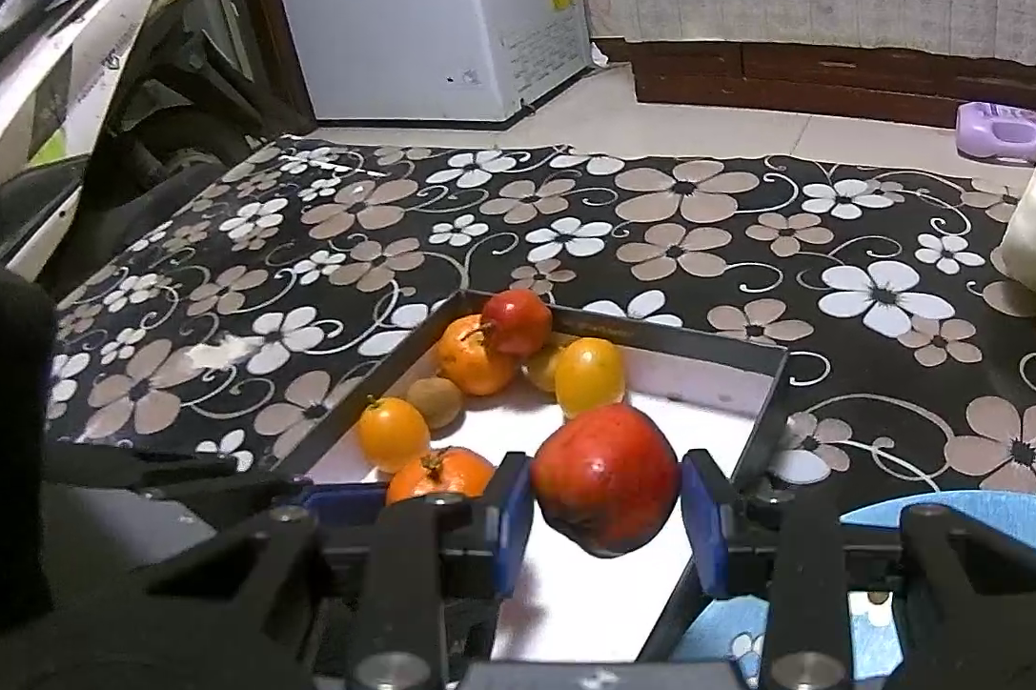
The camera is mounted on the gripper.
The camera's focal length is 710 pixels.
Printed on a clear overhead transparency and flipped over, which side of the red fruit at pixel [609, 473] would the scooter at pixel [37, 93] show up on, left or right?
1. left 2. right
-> 2.
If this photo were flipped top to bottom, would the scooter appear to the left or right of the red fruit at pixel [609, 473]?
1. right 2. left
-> 2.
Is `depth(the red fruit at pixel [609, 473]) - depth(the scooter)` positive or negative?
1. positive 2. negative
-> 2.
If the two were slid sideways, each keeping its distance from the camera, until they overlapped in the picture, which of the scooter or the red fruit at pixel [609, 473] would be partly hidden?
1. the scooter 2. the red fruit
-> 1.
